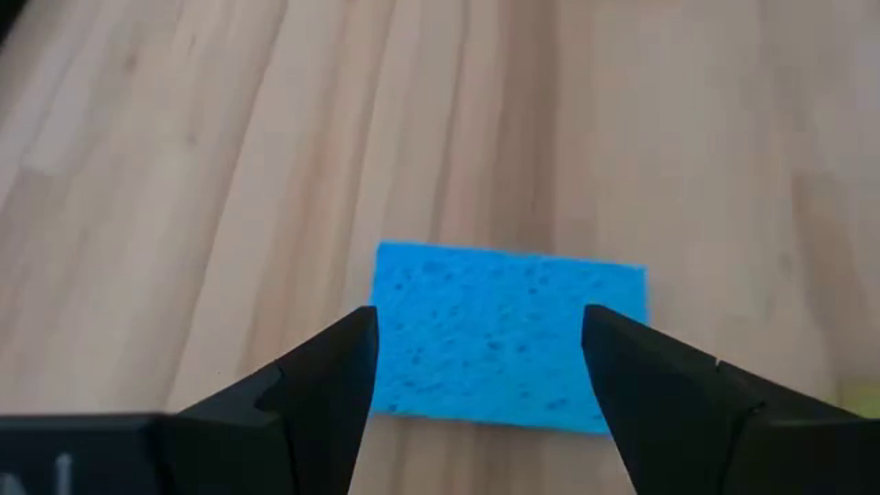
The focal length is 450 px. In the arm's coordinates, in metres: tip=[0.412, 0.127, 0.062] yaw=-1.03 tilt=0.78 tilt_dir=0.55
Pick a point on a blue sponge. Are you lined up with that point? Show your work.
Blue sponge: pixel (481, 308)
Where the gripper would land, going straight down: (474, 367)
Offset right in the picture ≈ 0.003 m
Offset up in the picture ≈ 0.021 m
Picture right, in the arm's axes = (cos(yaw), sin(yaw)) = (cos(-1.03), sin(-1.03)) = (0.515, -0.857)
Picture up, in the arm's axes = (-sin(yaw), cos(yaw)) = (0.857, 0.515)
Move = offset right × picture right + offset up × picture up = 0.003 × (0.515, -0.857) + 0.021 × (0.857, 0.515) = (0.020, 0.008) m
Target = tip + move = (0.412, 0.127) + (0.020, 0.008) = (0.432, 0.135) m
Distance to move = √(0.020² + 0.008²) = 0.022 m
Lined up (within 0.02 m)? 0.022 ≥ 0.02, so no
